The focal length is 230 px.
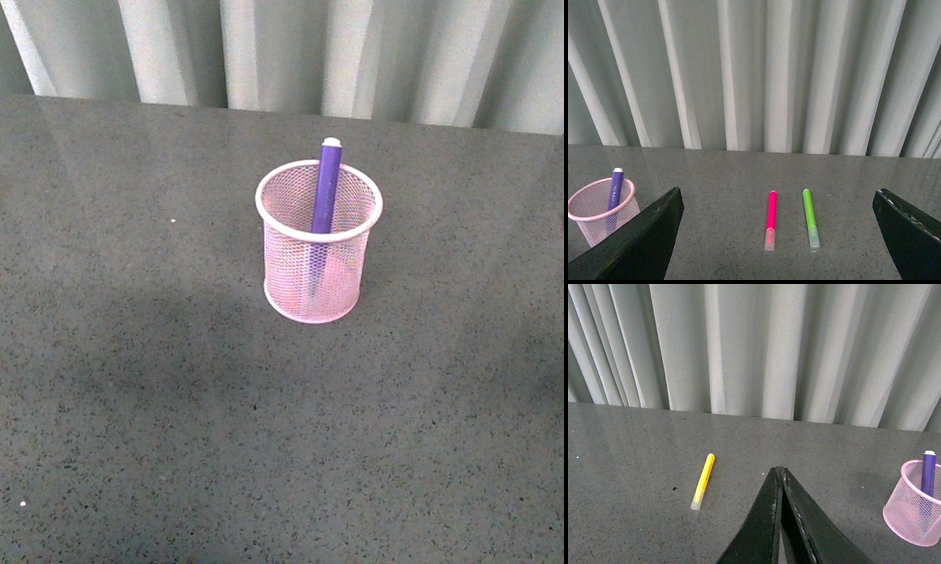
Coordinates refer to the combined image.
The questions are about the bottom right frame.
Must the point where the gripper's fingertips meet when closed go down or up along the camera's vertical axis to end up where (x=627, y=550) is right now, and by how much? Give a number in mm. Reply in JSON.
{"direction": "down", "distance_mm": 148}

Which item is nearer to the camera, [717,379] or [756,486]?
[756,486]

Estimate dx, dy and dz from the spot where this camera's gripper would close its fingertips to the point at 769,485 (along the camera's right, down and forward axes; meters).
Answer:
(-0.004, 0.000, -0.018)

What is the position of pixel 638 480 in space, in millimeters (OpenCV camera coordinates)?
(-216, 99, 432)

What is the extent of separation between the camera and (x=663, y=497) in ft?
1.308

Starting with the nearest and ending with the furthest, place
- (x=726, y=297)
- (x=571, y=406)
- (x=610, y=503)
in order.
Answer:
(x=610, y=503), (x=726, y=297), (x=571, y=406)

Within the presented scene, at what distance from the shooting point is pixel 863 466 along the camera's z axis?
1.628 feet

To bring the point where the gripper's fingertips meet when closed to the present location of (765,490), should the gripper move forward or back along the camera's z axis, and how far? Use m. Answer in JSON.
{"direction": "back", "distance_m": 0.021}

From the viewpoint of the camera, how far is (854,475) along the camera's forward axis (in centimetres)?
46.9

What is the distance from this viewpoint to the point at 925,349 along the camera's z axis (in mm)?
542

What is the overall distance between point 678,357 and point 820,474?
0.434m

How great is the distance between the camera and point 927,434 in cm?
62.2

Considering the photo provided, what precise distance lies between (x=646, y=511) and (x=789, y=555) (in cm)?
36.0

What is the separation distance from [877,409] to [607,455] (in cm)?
66.2

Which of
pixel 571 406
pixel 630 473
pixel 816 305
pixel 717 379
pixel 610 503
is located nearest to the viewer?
pixel 610 503

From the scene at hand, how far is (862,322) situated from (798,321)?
0.153 metres

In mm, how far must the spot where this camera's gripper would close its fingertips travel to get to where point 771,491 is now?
22

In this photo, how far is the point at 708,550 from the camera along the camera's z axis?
0.322 m

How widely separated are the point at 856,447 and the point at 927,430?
27.0 centimetres

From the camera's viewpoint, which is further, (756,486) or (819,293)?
(819,293)

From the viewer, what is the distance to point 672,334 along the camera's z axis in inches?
21.30

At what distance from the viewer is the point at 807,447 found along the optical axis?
1.786ft

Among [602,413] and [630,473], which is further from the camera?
[602,413]

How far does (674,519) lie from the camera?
0.361 m

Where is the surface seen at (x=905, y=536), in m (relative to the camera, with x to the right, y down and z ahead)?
(0.228, 0.164, 0.348)

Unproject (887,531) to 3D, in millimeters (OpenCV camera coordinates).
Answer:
(209, 162, 362)

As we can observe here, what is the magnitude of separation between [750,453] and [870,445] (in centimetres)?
29.7
